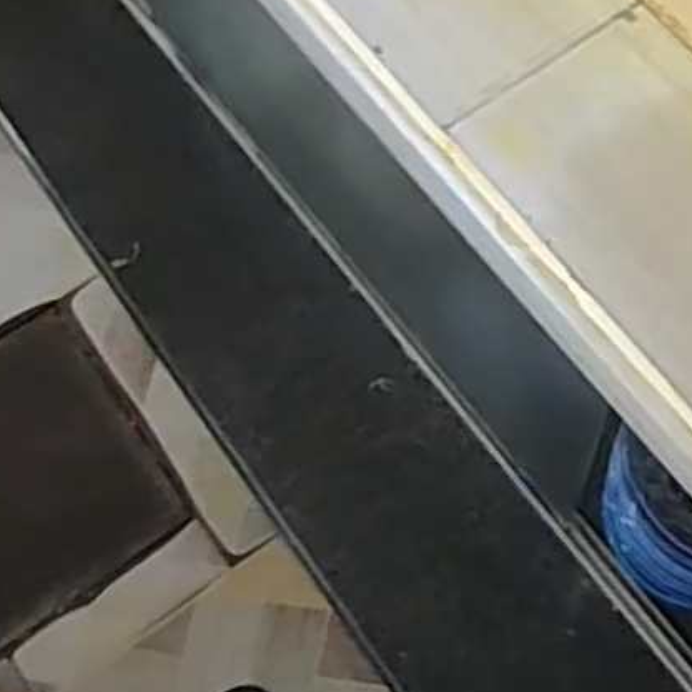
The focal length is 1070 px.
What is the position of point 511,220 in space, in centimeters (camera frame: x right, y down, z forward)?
(9.3, -7.0, 59.4)

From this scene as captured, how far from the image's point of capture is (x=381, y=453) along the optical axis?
975mm

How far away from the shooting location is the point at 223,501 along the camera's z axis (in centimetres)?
149.4

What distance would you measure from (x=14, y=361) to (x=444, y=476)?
903 mm

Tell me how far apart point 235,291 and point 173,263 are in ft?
0.249

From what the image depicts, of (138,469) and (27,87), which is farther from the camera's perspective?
(138,469)

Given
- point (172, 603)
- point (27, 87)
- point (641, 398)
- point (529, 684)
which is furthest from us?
point (172, 603)

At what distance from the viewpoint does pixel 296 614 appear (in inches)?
56.67

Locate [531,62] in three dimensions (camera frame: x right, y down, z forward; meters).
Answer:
(0.109, -0.167, 0.625)

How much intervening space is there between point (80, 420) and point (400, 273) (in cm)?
75.0

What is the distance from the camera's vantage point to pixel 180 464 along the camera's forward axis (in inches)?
59.90

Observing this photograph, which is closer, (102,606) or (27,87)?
(27,87)

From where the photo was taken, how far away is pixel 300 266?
1.033 meters

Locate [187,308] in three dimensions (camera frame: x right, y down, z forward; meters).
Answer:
(-0.150, -0.036, 1.069)

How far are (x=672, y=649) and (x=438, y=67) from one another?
0.514m

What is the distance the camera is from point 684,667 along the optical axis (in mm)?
845

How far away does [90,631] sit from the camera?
147.9 centimetres

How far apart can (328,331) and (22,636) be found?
750mm

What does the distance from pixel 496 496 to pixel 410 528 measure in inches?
3.27

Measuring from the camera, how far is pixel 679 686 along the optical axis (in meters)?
0.855

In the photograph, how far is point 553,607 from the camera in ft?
2.919

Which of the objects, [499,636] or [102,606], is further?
[102,606]

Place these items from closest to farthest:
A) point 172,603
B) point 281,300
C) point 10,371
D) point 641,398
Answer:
point 641,398 → point 281,300 → point 172,603 → point 10,371
